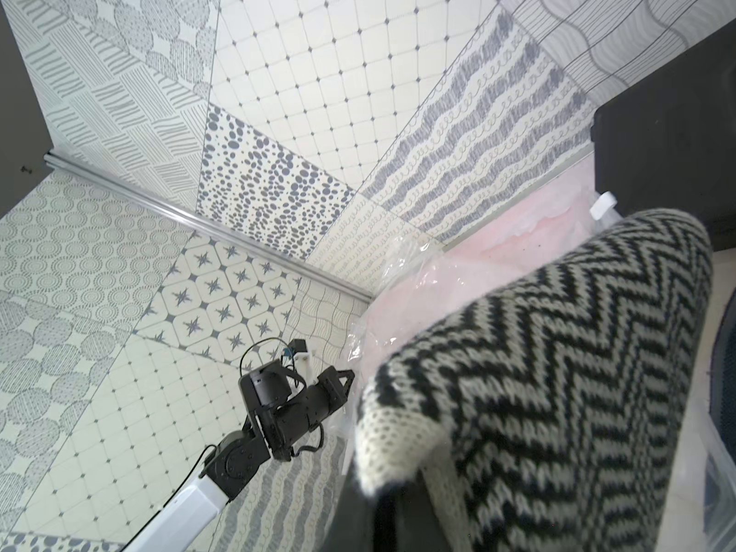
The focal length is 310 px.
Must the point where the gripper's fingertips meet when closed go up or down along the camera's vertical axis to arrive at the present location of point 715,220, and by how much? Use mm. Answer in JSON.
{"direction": "up", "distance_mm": 97}

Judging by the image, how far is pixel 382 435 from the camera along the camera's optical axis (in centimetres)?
7.0

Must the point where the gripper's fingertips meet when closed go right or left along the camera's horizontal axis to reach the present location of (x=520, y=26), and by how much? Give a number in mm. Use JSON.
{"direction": "right", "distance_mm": 206}

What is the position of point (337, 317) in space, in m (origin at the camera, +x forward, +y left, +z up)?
(1.043, 0.099, -0.129)

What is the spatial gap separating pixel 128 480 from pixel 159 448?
6.7 centimetres

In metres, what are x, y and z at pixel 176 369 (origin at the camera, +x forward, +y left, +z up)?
(0.774, 0.465, -0.212)

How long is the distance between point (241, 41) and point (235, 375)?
70.1cm

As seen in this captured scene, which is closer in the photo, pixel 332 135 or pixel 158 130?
pixel 332 135

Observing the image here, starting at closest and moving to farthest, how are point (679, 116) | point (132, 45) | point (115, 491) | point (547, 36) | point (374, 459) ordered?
point (374, 459), point (679, 116), point (547, 36), point (132, 45), point (115, 491)

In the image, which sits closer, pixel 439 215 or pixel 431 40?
pixel 431 40

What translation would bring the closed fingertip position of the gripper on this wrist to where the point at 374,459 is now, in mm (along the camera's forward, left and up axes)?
(-28, 2, 12)

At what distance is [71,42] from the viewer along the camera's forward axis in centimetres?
56.7

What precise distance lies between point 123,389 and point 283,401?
0.46 m

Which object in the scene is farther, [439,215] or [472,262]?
[439,215]

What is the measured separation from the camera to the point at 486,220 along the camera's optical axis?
699 millimetres

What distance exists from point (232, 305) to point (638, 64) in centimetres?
96.9

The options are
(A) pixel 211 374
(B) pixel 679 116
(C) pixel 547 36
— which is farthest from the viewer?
(A) pixel 211 374

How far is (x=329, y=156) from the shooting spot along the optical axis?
65.7 cm

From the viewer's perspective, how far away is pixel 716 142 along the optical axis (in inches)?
11.41

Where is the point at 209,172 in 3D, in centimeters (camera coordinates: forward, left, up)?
(76.6, 38.7, 23.7)

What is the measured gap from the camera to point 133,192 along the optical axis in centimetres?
85.1

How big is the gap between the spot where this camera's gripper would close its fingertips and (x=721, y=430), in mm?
292

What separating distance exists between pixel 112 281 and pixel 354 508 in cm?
93.9

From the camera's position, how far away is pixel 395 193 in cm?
70.2

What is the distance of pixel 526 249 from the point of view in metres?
0.55

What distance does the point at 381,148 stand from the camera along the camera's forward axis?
24.18 inches

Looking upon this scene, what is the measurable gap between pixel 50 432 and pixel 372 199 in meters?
0.79
